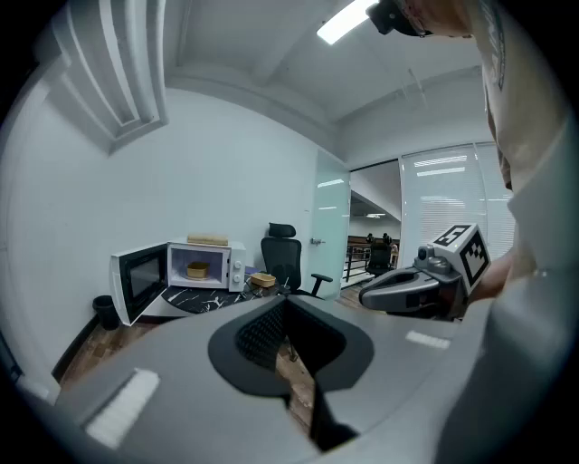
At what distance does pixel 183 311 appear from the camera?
447 millimetres

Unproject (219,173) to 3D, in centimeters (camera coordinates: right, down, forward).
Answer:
(-65.6, -54.4, 118.2)

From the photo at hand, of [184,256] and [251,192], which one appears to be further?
[251,192]

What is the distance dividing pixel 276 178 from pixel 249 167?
1.120ft

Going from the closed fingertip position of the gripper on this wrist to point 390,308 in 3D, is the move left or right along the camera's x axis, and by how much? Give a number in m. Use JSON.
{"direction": "right", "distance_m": 0.120}

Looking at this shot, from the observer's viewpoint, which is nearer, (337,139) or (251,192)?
(251,192)

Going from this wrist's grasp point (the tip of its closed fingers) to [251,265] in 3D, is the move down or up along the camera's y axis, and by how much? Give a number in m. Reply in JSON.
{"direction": "down", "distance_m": 0.330}

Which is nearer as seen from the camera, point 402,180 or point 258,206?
point 258,206

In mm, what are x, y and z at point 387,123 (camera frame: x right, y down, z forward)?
(1720, -1829, 1673)

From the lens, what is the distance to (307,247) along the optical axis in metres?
1.81

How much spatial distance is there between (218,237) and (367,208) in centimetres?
404.4

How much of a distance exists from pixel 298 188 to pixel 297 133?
2.718 ft

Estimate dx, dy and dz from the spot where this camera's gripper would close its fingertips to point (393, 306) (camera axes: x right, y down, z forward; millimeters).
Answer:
(123, 41, 20)

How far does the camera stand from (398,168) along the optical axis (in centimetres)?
175.1

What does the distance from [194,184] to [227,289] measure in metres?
0.97

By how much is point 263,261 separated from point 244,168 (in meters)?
1.02

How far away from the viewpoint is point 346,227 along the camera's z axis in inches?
89.41

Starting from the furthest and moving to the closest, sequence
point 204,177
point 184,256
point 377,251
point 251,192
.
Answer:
point 377,251, point 251,192, point 204,177, point 184,256

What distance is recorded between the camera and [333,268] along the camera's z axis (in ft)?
6.93

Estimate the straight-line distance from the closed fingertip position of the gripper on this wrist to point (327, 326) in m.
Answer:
0.05

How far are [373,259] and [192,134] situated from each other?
420.2 centimetres

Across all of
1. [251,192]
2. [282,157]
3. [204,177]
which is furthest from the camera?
[282,157]

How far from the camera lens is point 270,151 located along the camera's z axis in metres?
1.48

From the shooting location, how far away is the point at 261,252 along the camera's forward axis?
1461mm

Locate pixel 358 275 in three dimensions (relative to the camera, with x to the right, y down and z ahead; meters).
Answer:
(1.880, 1.193, 3.275)

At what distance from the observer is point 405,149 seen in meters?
1.51

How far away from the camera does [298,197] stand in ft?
5.67
